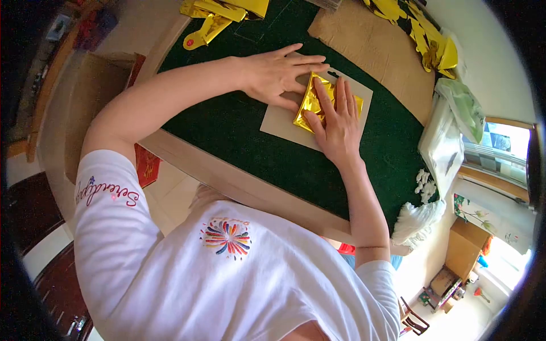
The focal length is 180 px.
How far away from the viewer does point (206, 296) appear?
0.365 ft

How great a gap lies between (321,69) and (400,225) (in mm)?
421

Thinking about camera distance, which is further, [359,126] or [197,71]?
[359,126]

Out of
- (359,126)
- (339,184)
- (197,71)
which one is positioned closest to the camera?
(197,71)

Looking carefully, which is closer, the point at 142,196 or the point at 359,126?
the point at 142,196

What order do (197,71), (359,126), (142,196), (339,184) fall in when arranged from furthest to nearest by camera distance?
1. (339,184)
2. (359,126)
3. (197,71)
4. (142,196)

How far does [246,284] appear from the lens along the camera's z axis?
0.152 meters

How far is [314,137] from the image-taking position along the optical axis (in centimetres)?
29.4

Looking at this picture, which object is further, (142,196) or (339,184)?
(339,184)

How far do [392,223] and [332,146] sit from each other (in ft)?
1.040

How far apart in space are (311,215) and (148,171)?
533 millimetres

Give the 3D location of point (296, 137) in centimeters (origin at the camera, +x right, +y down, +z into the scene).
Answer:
(3.7, -5.3, 29.4)

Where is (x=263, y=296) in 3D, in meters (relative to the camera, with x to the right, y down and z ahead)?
(-0.012, 0.136, 0.149)

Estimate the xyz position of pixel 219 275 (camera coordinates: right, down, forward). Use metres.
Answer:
(-0.052, 0.103, 0.138)

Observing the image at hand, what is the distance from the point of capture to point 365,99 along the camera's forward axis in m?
0.301

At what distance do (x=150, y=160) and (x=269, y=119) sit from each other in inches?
17.98

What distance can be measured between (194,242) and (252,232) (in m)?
0.087

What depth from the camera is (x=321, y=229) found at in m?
0.328

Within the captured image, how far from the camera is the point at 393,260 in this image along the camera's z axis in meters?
0.693

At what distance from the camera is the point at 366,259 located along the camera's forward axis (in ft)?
0.942

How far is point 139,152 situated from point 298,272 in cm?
53.8

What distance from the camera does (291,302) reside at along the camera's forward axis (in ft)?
0.493

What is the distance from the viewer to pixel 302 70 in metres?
0.259
